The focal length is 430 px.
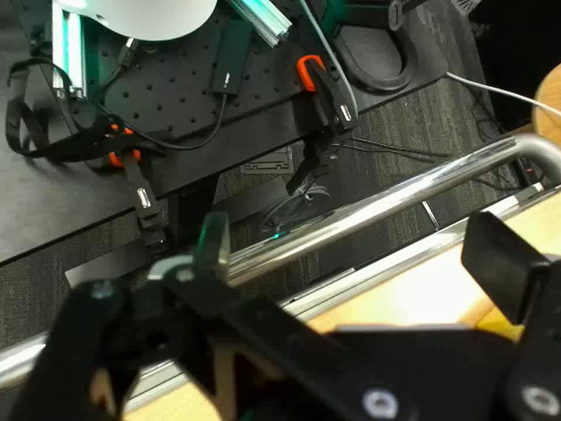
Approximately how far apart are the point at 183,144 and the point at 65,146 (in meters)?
0.110

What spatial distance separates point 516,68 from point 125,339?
5.625 ft

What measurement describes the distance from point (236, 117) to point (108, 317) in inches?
15.05

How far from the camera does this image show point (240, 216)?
1160 millimetres

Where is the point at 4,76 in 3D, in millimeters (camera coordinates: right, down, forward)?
(-267, -130, 416)

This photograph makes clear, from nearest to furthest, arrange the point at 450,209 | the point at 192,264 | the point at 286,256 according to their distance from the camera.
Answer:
the point at 192,264 → the point at 286,256 → the point at 450,209

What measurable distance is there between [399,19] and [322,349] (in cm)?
50.1

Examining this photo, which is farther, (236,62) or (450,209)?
(450,209)

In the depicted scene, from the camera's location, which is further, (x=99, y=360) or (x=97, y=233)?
(x=97, y=233)

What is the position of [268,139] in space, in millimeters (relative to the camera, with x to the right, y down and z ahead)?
(-13, -78, 469)

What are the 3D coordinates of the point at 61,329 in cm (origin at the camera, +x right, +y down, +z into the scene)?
(-4.7, 2.5, 9.1)

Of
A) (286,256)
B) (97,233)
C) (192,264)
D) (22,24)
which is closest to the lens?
(192,264)

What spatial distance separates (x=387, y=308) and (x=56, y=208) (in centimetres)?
31.0

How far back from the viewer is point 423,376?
0.081 m

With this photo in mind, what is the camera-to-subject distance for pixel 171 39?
0.451 m

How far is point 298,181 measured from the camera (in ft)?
1.984

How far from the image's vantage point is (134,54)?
0.436 meters

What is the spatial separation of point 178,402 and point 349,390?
8.66 inches

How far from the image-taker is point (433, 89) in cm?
150.2

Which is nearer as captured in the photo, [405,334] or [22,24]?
[405,334]

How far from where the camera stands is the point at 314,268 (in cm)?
119.1

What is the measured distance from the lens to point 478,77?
162.6cm

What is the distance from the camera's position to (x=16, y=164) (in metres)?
0.401
